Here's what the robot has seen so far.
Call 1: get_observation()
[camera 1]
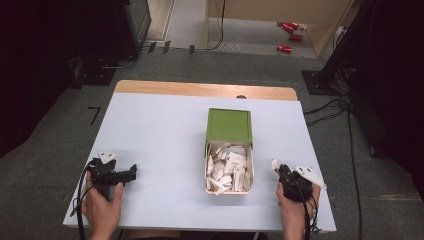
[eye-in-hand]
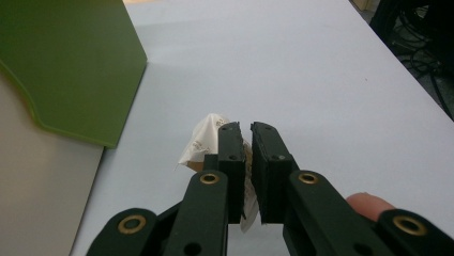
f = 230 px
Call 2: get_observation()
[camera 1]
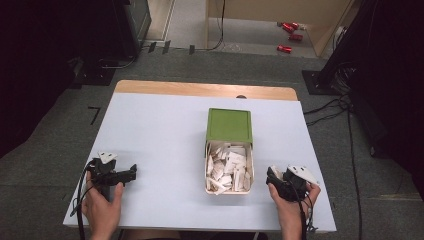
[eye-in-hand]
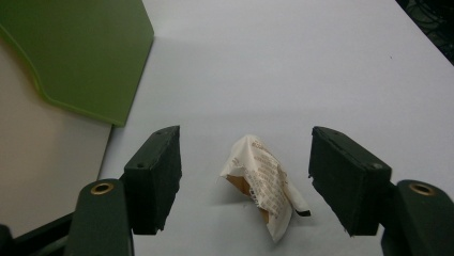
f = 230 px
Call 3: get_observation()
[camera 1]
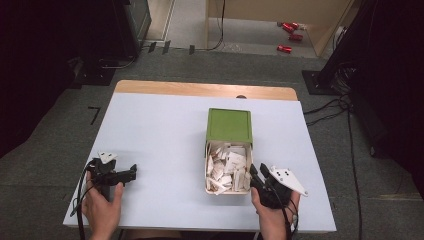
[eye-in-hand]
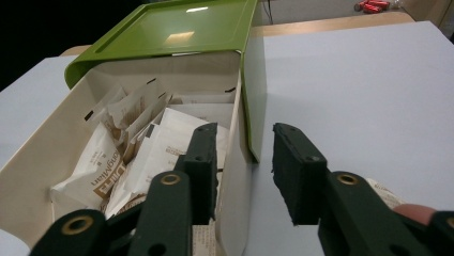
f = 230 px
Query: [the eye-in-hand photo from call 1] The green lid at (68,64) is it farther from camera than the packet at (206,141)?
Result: yes
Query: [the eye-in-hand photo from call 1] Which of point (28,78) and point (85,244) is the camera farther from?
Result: Point (85,244) is the farther one.
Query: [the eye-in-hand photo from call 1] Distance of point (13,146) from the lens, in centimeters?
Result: It's roughly 11.0 cm from the lens.
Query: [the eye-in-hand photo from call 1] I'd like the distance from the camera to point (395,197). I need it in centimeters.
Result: Maybe 14.1 cm.
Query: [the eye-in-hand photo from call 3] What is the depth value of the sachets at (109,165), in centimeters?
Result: 18.5 cm, roughly.
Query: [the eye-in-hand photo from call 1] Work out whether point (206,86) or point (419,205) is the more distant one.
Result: That's point (206,86).
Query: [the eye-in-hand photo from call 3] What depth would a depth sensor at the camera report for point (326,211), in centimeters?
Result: Somewhere near 7.2 cm.
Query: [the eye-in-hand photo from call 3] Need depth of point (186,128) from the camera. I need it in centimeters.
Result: Maybe 17.5 cm.
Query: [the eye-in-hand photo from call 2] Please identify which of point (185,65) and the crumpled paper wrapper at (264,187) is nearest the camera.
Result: Looks like the crumpled paper wrapper at (264,187).
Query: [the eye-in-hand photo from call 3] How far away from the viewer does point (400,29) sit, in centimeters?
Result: Roughly 36.8 cm.
